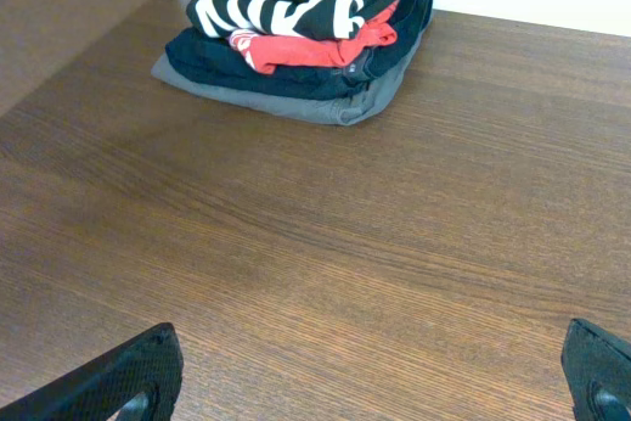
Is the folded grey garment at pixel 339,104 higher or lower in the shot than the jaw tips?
Higher.
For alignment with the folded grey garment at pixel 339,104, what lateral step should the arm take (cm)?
Left 4 centimetres.
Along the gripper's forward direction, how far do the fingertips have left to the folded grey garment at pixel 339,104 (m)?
0.35 metres.
